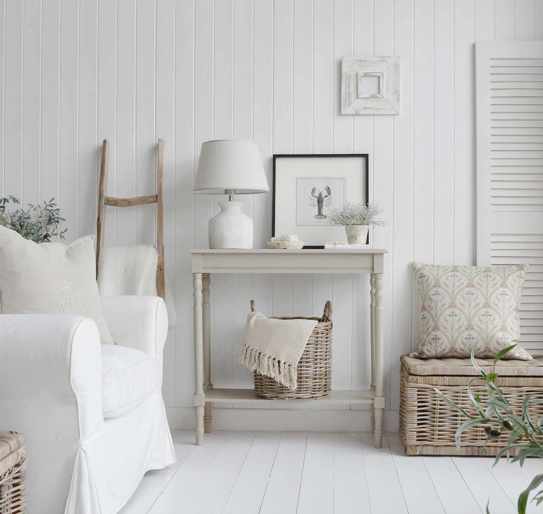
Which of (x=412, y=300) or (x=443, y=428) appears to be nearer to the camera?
(x=443, y=428)

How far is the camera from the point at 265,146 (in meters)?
2.57

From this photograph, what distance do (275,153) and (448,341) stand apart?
1230 mm

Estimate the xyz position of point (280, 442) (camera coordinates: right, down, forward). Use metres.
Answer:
(0.04, 0.85, 2.33)

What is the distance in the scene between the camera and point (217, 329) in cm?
258

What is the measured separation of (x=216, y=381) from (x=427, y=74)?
1870mm

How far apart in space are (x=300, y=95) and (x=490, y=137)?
0.96 metres

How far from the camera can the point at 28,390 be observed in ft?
4.38

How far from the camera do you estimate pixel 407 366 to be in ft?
7.23

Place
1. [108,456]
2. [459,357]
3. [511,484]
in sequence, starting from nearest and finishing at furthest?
[108,456], [511,484], [459,357]

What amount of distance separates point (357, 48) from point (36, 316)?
1.98m

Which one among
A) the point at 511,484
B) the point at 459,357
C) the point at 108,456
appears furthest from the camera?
the point at 459,357

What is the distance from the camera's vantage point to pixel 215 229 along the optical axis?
232cm

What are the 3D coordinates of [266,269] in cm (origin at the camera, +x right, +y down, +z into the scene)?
(-2, 6, 222)

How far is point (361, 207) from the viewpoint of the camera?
245 cm

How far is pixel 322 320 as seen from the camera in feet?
7.78

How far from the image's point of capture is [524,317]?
2496 mm

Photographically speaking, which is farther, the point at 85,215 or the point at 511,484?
the point at 85,215

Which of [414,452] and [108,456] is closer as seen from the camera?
[108,456]

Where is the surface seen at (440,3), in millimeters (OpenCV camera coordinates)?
(841, -1261, 2527)

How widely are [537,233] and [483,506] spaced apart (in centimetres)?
140

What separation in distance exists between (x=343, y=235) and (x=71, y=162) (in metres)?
1.46

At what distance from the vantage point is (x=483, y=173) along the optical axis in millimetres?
2498
